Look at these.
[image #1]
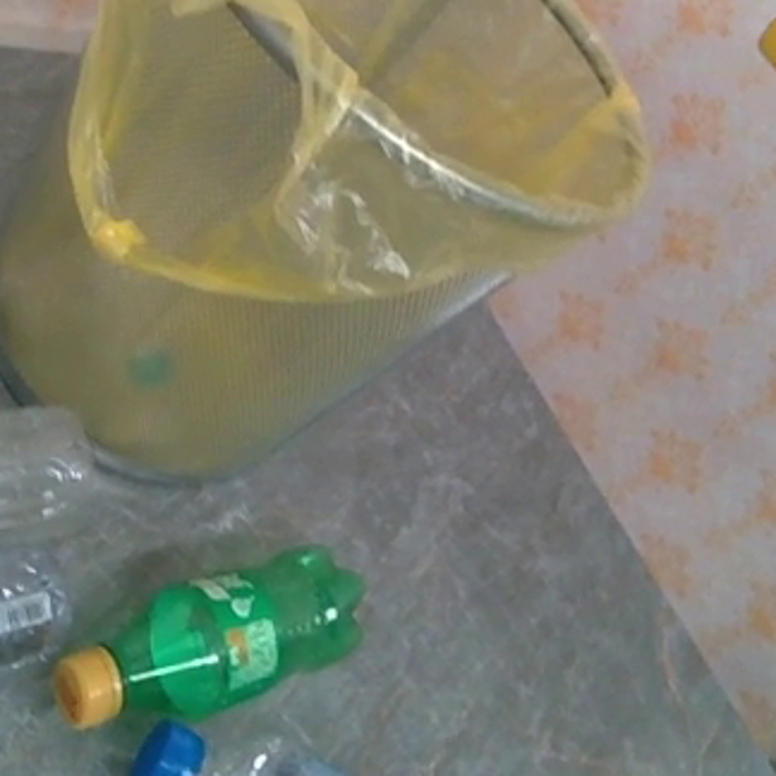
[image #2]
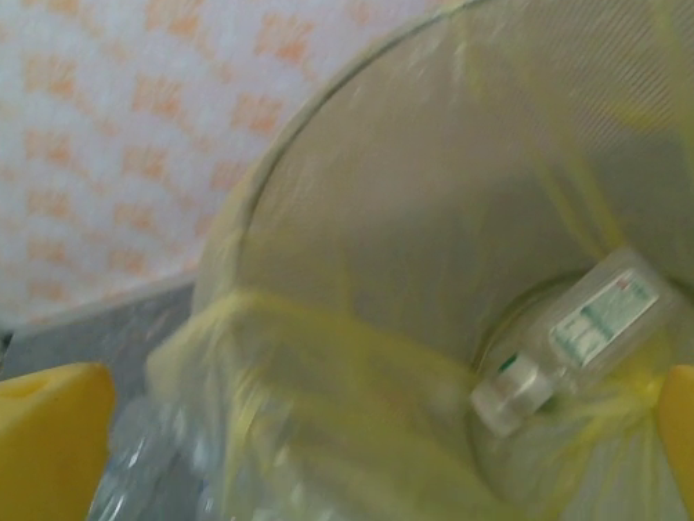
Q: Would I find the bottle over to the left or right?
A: Right
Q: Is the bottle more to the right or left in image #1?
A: Left
